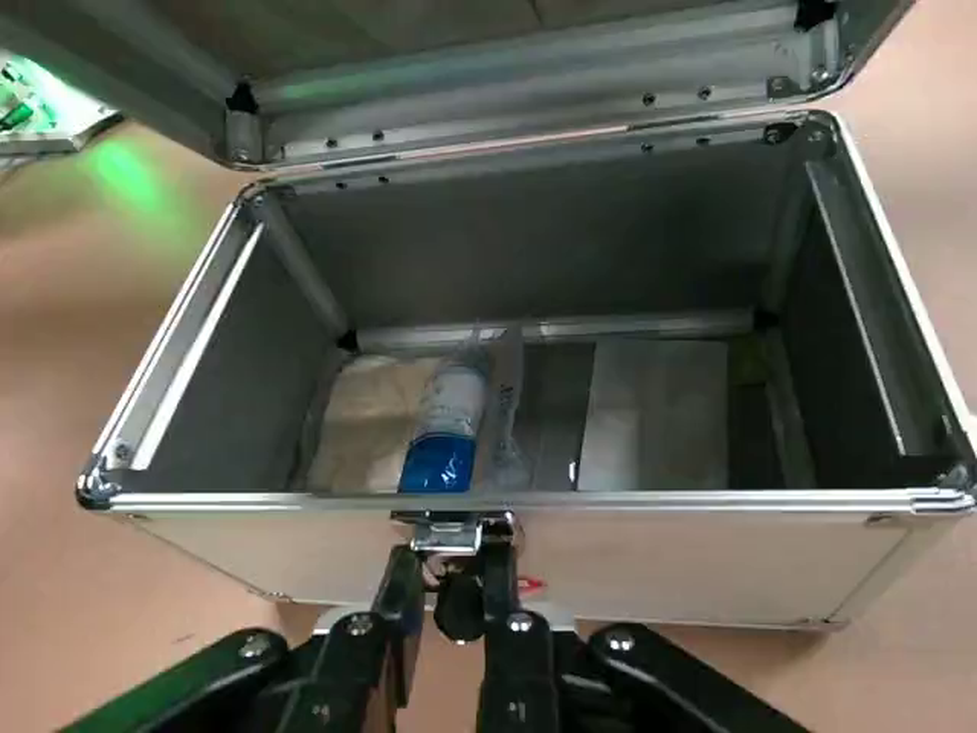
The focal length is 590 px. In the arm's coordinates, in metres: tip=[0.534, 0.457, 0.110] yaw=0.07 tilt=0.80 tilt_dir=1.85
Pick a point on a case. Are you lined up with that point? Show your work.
Case: at (612, 176)
Where the gripper would land, going straight down: (458, 576)
Offset right in the picture ~ 0.060 m
Offset up in the picture ~ 0.162 m
Picture right, in the arm's axes = (cos(yaw), sin(yaw)) = (cos(0.07), sin(0.07)) = (0.998, 0.070)
Picture up, in the arm's axes = (-sin(yaw), cos(yaw)) = (-0.070, 0.998)
Move = offset right * picture right + offset up * picture up = 0.060 * (0.998, 0.070) + 0.162 * (-0.070, 0.998) = (0.049, 0.166) m
Target = tip + move = (0.534, 0.457) + (0.049, 0.166) = (0.583, 0.623) m
Distance to move = sqrt(0.049**2 + 0.166**2) = 0.173 m
Lined up (within 0.02 m)? 0.173 >= 0.02, so no
